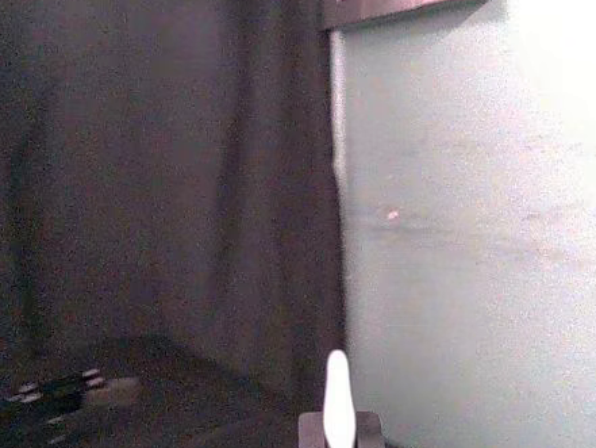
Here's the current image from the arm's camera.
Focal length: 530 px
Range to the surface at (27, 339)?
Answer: Approx. 75.9 centimeters
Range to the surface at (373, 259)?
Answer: Approx. 89.1 centimeters
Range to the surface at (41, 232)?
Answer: Approx. 74.3 centimeters
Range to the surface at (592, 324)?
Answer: Approx. 65.9 centimeters
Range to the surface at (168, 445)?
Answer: Approx. 52.6 centimeters
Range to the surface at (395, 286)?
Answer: Approx. 86.5 centimeters
